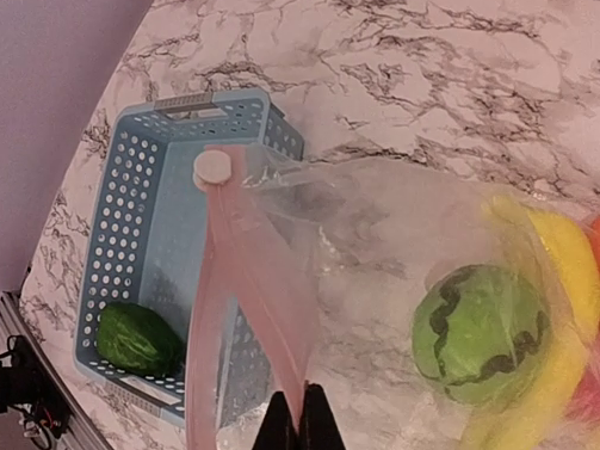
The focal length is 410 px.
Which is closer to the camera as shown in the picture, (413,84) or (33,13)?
(413,84)

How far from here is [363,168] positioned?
0.369m

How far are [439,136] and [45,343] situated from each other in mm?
630

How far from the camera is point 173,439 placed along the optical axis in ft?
1.350

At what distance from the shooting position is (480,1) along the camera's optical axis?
340 millimetres

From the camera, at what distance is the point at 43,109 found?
58.0 cm

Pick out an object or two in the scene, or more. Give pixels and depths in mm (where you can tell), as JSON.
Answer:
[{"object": "banana", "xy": [562, 273], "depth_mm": 202}, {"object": "striped green ball", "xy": [480, 334]}]

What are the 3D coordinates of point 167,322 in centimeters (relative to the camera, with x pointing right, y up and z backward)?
(-14.8, -11.1, -43.8)

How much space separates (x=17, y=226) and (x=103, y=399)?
362 millimetres

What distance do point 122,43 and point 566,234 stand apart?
72.8cm

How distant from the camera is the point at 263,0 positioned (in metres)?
0.469

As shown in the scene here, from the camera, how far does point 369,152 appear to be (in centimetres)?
37.0

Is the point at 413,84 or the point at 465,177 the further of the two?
the point at 413,84

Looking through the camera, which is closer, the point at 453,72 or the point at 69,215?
the point at 453,72

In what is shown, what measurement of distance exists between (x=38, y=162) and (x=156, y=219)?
326 mm

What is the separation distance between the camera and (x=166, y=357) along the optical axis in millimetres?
385

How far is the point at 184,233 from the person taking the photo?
1.473 ft

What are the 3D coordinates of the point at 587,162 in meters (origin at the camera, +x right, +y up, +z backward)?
(0.237, 0.047, -0.279)
